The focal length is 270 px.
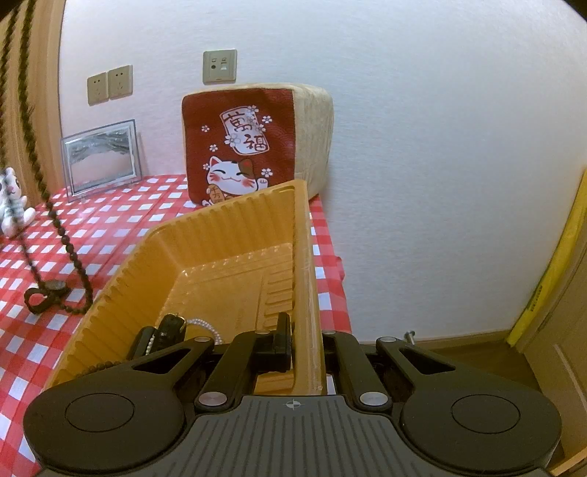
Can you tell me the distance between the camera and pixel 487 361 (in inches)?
39.32

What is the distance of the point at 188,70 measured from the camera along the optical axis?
526mm

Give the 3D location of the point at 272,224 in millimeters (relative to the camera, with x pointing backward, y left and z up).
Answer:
(-272, 20, 29)

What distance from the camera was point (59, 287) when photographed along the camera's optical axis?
0.27 metres

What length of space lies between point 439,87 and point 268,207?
0.62 metres

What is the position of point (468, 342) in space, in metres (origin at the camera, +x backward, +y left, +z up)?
(-1.076, -0.844, -0.428)

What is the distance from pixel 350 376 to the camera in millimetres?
66

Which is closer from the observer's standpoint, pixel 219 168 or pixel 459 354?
pixel 219 168

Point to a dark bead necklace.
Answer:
[55,220]

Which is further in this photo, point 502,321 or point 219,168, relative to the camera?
point 502,321

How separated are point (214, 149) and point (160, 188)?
0.24 metres

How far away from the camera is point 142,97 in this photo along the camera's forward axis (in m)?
0.55

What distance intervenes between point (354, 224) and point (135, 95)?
0.71 m

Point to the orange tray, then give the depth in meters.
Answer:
(206, 239), 0.284 meters

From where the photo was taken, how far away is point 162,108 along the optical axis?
0.57m

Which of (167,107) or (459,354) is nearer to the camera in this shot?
(167,107)

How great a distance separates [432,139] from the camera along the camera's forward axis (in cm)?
62.0

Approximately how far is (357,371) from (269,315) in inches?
5.57

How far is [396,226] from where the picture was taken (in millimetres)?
764
